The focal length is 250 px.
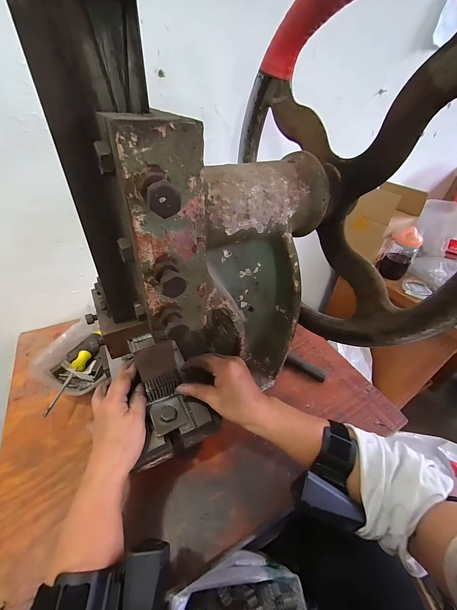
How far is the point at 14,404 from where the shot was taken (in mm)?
422

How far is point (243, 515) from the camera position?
12.81 inches

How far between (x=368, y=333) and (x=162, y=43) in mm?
527

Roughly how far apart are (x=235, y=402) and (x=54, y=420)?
314mm

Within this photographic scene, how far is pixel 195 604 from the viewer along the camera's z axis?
0.547m

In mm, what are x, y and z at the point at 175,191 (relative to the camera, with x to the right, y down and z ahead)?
(-28, -59, 132)

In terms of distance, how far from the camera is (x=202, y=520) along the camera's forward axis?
1.048 feet

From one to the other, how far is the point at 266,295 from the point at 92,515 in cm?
32.2

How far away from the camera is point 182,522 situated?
0.316 m

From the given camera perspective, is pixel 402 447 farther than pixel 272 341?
No

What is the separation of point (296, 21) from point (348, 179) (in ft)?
0.642

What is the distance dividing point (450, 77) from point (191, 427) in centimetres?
41.0

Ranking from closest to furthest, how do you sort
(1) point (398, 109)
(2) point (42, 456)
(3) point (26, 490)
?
(1) point (398, 109) → (3) point (26, 490) → (2) point (42, 456)

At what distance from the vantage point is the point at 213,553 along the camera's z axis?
11.74 inches

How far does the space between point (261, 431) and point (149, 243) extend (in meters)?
0.238

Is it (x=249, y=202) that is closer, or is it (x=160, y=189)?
(x=160, y=189)

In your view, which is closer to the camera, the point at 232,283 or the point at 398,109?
the point at 398,109

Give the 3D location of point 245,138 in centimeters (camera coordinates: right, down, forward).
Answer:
(3.0, -28.5, 43.3)

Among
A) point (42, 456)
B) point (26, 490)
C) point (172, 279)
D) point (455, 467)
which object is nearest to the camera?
point (172, 279)

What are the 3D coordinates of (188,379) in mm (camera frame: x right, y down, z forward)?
(-57, 105, 354)

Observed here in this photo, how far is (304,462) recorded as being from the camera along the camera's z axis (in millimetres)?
283

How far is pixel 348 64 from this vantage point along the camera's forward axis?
21.20 inches

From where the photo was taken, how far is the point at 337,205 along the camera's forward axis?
12.62 inches
